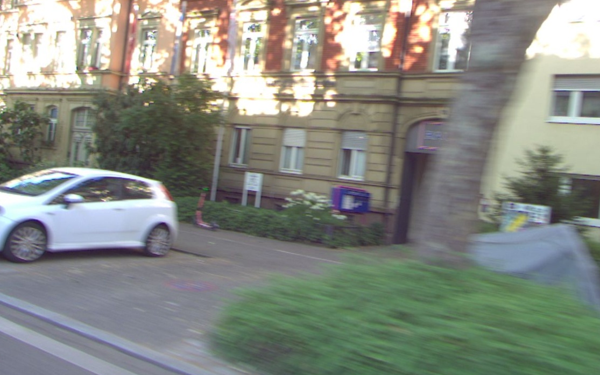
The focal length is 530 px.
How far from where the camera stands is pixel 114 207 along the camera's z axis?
30.4 feet

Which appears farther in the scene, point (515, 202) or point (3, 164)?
point (3, 164)

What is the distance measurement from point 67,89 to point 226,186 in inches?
431

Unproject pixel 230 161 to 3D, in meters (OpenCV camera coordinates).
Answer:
(-2.78, -1.00, 21.29)

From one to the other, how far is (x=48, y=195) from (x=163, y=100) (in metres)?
8.77

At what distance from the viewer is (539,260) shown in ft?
23.3

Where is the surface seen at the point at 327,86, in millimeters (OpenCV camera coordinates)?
(1009, -3406, 18812)

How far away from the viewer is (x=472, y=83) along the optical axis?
5355 mm

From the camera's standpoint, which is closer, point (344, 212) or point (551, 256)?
point (551, 256)

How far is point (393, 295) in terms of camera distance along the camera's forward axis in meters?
4.81

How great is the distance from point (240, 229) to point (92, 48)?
14600 mm

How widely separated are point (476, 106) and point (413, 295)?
1.97m

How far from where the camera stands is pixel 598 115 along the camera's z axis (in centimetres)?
1475

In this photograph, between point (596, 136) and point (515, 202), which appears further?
point (596, 136)

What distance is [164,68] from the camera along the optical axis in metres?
23.8

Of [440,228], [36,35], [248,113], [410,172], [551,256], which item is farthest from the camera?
[36,35]

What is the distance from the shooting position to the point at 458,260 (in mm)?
5523

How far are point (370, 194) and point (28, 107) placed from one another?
20.6 metres

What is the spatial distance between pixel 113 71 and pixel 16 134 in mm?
6265

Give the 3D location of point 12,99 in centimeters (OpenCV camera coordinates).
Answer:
(-1525, -449, 2869)

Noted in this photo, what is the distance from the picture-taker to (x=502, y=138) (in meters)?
5.52

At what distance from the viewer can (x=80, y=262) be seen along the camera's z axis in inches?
348

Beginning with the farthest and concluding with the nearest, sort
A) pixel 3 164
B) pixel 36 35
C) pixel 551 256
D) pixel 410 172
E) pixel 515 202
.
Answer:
pixel 36 35
pixel 3 164
pixel 410 172
pixel 515 202
pixel 551 256
